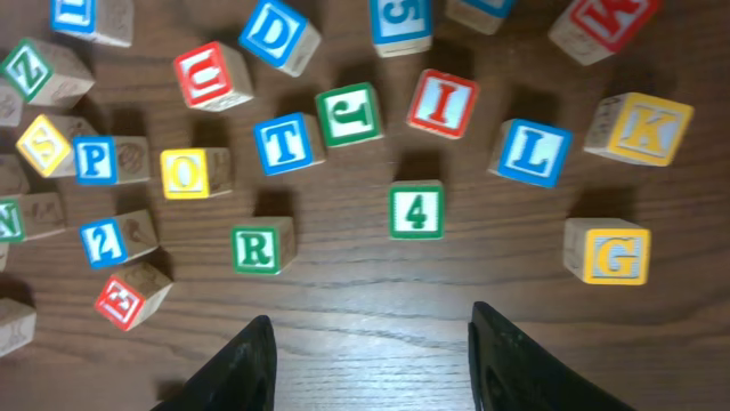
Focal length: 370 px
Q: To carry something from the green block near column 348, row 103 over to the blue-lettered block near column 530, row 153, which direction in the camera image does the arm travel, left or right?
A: right
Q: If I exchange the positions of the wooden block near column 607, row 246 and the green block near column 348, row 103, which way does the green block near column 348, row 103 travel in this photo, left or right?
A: right
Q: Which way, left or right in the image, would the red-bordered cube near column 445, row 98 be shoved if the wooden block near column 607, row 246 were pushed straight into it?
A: left
